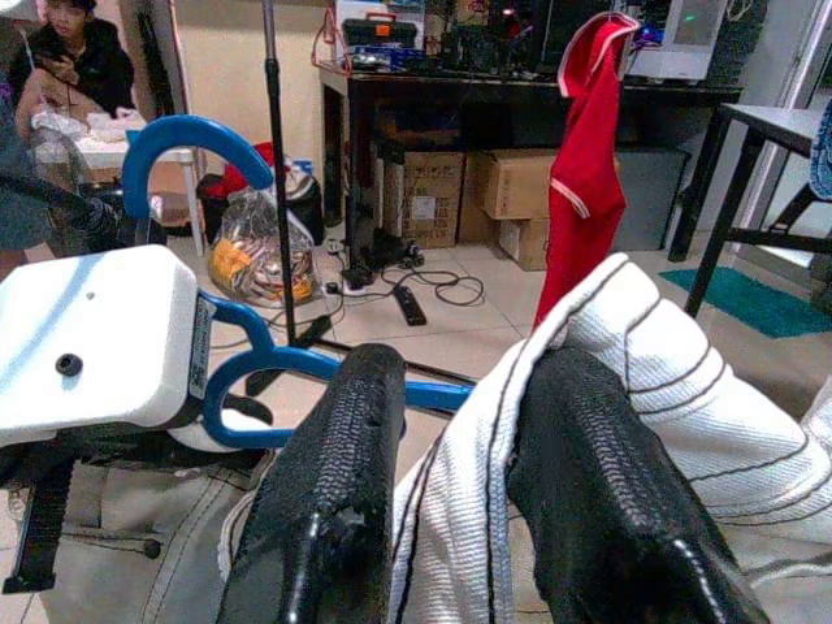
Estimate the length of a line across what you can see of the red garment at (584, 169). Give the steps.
True size ≈ 12.7 cm
Edges: (553, 166), (615, 172)
Size in pixels = √((615 - 553)² + (172 - 166)²) = 62 px
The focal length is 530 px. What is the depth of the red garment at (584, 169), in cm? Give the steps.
Depth = focal length · true size / size in pixels = 530 · 12.7 / 62 = 108.6 cm
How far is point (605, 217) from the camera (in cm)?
111.1
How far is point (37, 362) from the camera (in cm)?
14.5
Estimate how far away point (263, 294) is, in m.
1.414
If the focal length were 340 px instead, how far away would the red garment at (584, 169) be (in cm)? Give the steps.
Depth = focal length · true size / size in pixels = 340 · 12.7 / 62 = 69.6 cm
